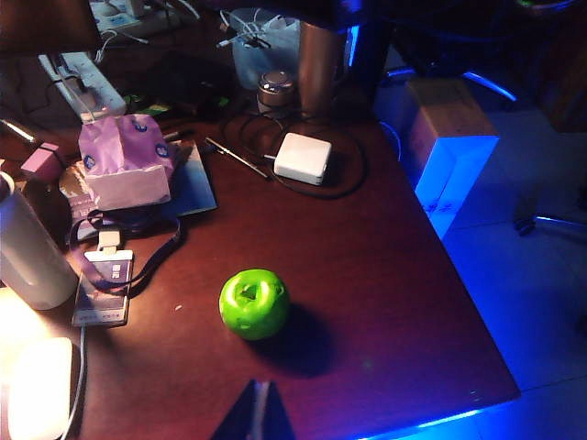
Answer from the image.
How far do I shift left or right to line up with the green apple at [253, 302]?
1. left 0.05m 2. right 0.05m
1
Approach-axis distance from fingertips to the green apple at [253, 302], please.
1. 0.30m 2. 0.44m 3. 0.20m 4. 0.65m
1
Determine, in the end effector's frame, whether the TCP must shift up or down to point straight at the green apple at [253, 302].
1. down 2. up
1
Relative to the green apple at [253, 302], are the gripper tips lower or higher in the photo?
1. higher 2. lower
2
